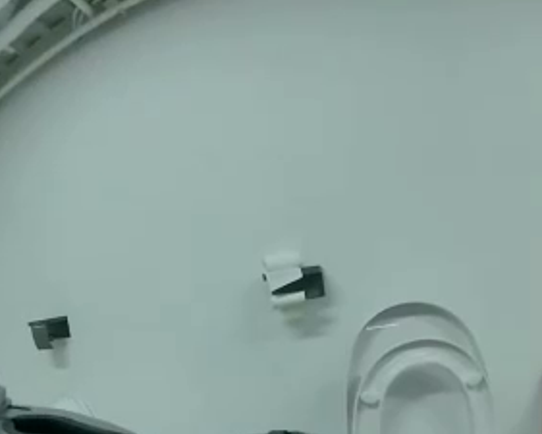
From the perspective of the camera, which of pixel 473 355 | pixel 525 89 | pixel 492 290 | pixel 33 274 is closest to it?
pixel 473 355

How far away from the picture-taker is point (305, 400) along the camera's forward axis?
0.813m

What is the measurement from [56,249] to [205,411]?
0.991 meters

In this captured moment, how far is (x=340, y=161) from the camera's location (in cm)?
94.6

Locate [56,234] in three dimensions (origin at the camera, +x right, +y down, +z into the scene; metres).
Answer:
(-0.994, 0.038, 1.200)

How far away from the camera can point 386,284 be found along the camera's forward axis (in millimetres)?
834

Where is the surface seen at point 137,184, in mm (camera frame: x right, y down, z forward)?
(-523, -142, 1121)

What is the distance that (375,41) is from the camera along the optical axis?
100.9cm

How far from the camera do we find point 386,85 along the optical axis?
963 millimetres

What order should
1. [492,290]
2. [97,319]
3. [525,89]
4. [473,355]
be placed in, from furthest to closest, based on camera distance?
1. [97,319]
2. [525,89]
3. [492,290]
4. [473,355]

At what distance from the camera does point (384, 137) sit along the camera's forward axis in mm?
928

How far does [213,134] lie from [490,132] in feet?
3.169

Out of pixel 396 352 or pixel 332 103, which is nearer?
pixel 396 352

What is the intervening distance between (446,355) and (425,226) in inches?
16.73

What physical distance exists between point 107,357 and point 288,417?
785 mm

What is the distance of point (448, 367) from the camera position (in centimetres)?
52.0

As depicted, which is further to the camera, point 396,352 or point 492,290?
point 492,290

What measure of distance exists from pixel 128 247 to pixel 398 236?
3.216 ft

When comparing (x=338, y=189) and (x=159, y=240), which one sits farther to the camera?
(x=159, y=240)

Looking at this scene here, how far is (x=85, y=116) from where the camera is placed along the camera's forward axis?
1282 mm

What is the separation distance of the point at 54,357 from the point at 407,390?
149.3 centimetres

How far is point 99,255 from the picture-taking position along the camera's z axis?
1111mm

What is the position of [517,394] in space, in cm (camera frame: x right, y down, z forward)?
(82.3, 54.0, 64.6)
